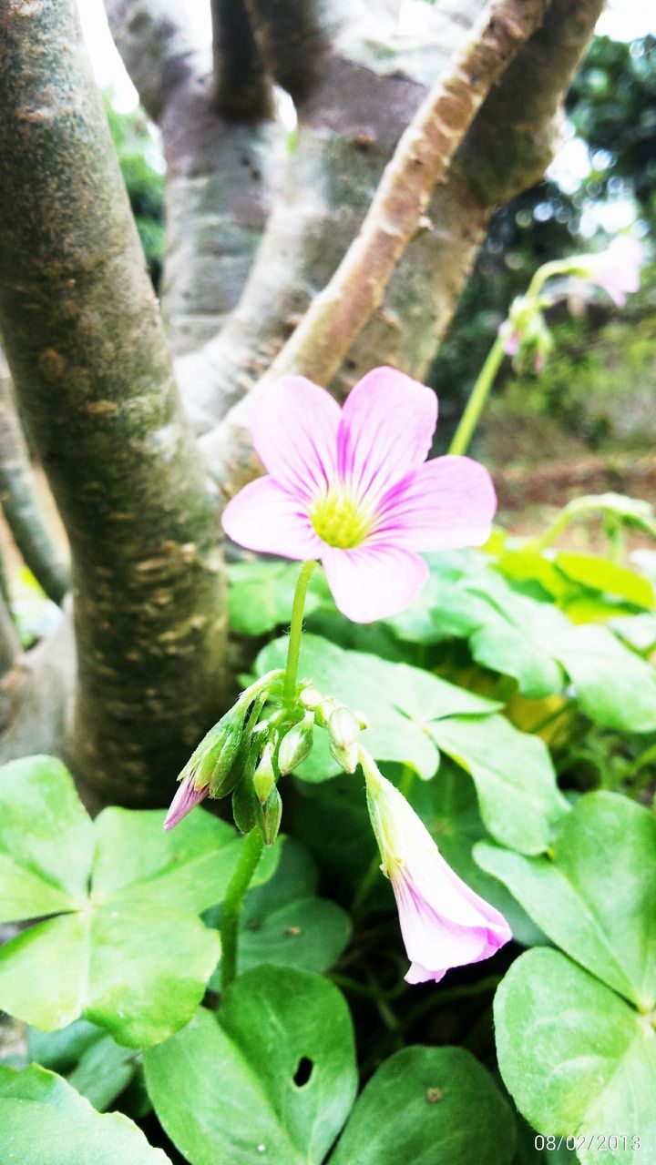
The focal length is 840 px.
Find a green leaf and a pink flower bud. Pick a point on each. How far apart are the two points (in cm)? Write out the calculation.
Green leaf: at (377, 700), depth ~ 11.5 cm
Pink flower bud: at (427, 888), depth ~ 7.5 cm
Offset in the image plane ~ 1.1 cm
Depth offset = 11.5 - 7.5 = 4.0 cm
Straight-line distance = sqrt(offset in the image plane**2 + depth offset**2) = sqrt(1.1**2 + 4.0**2) = 4.1 cm
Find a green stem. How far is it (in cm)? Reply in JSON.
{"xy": [236, 904], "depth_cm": 9.1}
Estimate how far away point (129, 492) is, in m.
0.110
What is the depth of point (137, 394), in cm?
10.6
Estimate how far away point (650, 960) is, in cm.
9.9
